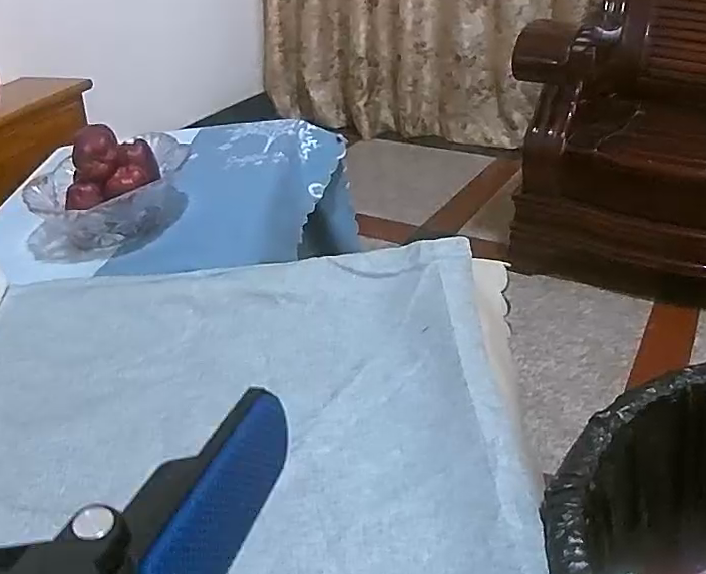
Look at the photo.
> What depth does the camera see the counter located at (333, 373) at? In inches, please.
21.9 in.
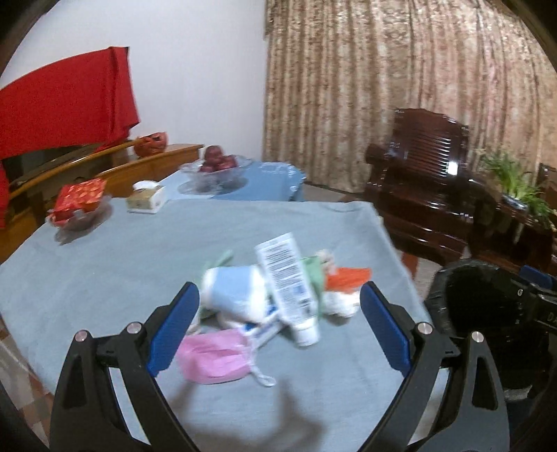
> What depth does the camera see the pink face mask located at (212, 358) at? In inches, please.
7.2 in.
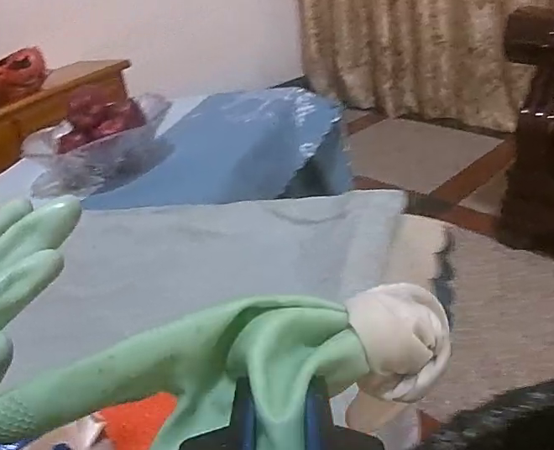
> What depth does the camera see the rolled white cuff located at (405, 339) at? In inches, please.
5.4 in.
